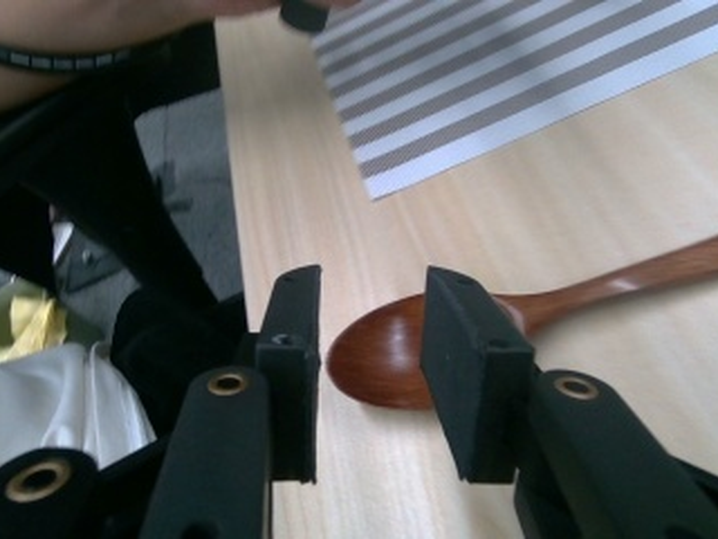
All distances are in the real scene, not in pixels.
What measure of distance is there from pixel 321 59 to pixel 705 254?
0.749 feet

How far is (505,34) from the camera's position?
25.8 centimetres

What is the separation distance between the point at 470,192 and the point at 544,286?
0.178 feet

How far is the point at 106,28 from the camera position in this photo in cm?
24.9

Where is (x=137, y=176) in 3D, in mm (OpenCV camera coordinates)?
(-180, -76, 383)

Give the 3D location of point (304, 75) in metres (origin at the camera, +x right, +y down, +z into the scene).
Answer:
(-0.034, -0.119, 0.298)

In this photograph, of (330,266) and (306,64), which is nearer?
(330,266)

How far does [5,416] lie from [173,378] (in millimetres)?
88

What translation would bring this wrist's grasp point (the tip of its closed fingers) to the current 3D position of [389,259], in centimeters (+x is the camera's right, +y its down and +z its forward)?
(1.2, -1.1, 9.6)

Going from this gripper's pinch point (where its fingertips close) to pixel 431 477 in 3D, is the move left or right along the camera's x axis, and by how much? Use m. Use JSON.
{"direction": "right", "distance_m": 0.023}

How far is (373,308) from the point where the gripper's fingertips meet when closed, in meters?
0.087

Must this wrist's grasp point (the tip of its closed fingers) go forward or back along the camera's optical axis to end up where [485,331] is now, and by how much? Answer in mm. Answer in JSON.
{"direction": "back", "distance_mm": 33}

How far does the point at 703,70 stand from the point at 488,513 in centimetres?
19.4

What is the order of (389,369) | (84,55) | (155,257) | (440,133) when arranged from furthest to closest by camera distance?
(155,257), (84,55), (440,133), (389,369)

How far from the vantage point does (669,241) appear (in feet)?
0.579

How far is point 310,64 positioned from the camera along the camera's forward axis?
11.89 inches

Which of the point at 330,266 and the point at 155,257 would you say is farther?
the point at 155,257

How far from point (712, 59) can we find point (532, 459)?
0.703 ft

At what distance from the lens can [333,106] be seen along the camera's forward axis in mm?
273

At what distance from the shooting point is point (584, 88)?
0.731ft

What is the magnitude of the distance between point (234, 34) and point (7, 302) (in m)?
1.027

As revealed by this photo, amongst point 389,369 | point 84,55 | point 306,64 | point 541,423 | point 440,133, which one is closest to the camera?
point 541,423

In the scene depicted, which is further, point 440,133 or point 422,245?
point 440,133

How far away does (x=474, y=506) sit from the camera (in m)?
0.153

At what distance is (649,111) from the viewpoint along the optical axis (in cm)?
20.6

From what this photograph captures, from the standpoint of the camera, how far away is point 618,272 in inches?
6.59

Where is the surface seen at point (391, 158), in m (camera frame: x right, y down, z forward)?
(0.015, -0.054, 0.238)
